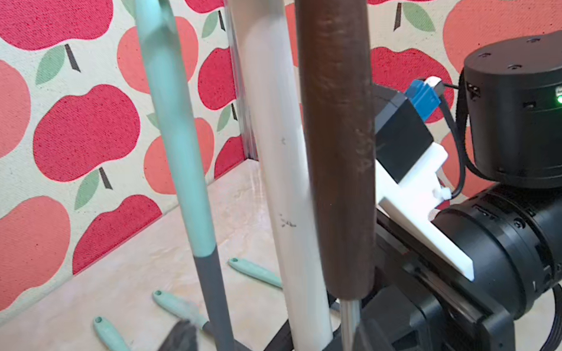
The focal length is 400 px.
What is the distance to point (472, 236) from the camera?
0.205m

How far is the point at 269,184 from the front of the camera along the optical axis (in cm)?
15.7

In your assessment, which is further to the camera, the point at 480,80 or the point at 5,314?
the point at 5,314

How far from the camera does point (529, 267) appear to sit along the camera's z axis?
7.97 inches

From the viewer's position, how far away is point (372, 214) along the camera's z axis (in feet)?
0.390

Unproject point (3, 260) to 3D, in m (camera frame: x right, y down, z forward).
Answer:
(-0.402, 0.110, 0.592)

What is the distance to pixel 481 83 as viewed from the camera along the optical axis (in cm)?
19.5

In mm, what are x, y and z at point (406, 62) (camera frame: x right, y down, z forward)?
(221, -189, 684)

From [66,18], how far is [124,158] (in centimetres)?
24.4

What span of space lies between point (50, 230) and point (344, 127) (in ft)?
2.180

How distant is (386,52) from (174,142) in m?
0.630

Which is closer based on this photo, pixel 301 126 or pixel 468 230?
pixel 301 126

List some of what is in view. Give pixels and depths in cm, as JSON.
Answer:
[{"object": "brown-handled spatula", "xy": [330, 73], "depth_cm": 9.6}, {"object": "teal-handled spatula", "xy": [171, 109], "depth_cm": 13.8}]

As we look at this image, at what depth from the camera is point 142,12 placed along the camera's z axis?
4.88 inches

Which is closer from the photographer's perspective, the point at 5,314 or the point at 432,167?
the point at 432,167

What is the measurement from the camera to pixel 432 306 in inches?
6.91

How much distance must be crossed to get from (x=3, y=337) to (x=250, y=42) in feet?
1.977

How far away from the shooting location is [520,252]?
202 millimetres
